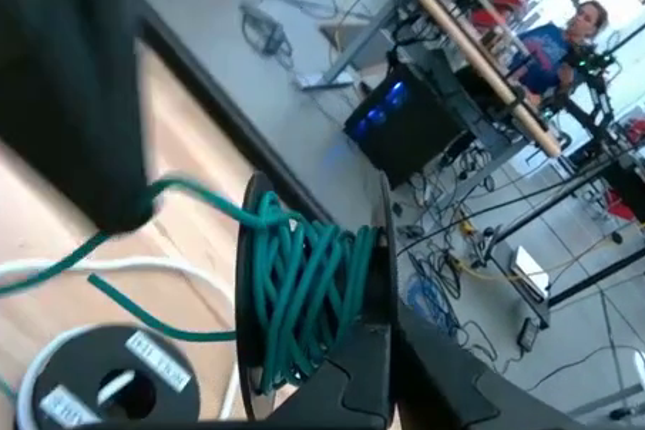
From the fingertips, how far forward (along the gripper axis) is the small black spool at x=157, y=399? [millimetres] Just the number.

71

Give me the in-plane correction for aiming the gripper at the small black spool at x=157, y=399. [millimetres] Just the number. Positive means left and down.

+96, +81

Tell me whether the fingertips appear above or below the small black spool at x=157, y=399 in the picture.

above

